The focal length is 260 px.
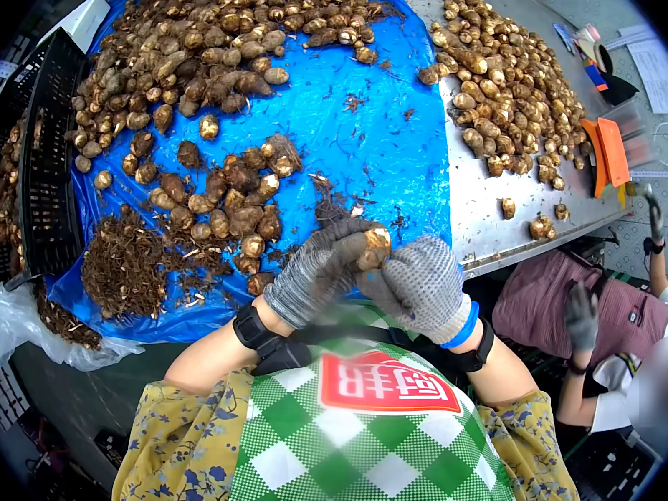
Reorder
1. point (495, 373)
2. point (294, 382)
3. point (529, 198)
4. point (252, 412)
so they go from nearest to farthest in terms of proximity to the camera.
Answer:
point (252, 412) < point (294, 382) < point (495, 373) < point (529, 198)

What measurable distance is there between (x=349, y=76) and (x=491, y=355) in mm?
520

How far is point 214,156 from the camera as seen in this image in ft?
1.343

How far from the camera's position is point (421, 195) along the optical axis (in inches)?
18.14

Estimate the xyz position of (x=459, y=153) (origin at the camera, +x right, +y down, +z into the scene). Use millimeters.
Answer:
(263, -204, 461)

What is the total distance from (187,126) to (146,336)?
0.424m

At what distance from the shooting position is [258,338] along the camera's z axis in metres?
0.249

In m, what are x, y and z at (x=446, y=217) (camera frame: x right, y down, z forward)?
(0.222, -0.066, 0.470)

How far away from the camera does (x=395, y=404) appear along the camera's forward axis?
0.179 metres

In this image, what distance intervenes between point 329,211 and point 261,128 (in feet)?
0.654

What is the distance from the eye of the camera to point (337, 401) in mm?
181

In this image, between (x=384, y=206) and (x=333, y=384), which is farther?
(x=384, y=206)

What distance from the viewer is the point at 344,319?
1.082 ft

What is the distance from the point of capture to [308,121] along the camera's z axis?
1.373ft

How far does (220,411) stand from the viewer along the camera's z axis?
0.555 ft

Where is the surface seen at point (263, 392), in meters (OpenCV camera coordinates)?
(-0.058, 0.118, 0.184)

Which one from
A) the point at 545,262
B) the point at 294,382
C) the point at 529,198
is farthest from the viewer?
the point at 545,262

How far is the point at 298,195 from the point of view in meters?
0.442

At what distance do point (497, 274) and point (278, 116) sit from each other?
1383 millimetres

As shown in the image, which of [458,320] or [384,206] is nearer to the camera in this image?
[458,320]

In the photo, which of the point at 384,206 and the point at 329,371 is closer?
the point at 329,371

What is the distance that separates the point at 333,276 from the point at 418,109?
39.2 centimetres

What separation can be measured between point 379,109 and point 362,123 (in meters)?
0.048
